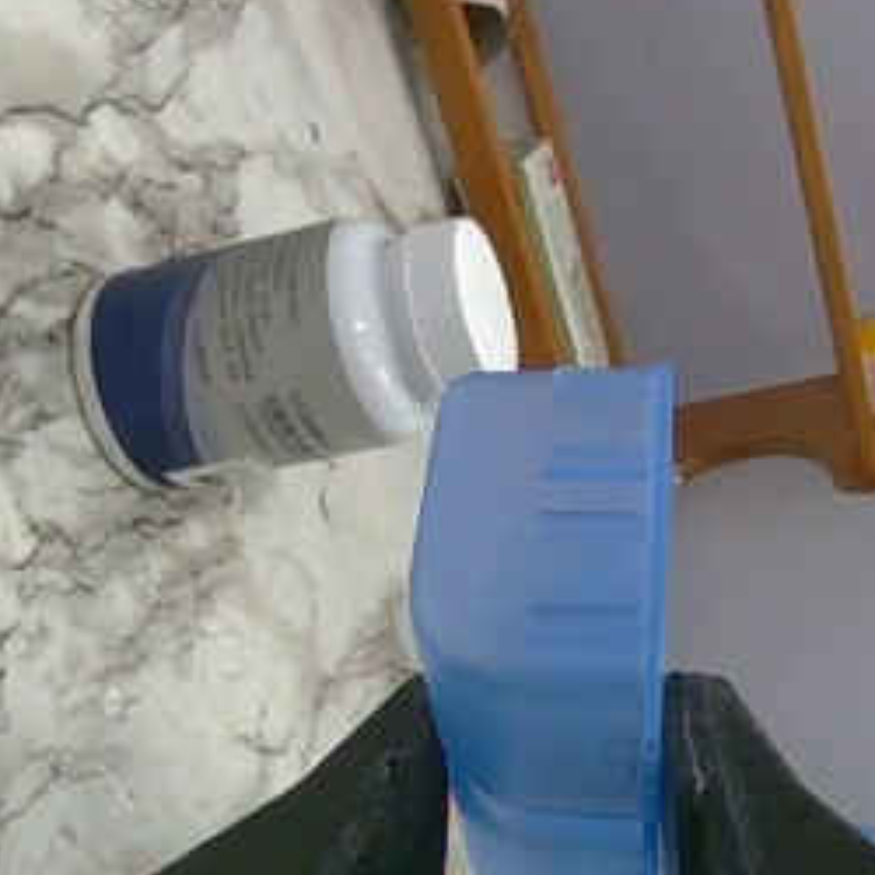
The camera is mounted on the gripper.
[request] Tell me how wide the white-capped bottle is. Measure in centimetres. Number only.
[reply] 4.7
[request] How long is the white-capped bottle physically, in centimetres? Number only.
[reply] 9.2
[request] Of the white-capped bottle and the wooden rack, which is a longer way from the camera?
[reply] wooden rack
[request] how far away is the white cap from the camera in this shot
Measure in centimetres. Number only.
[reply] 28.0
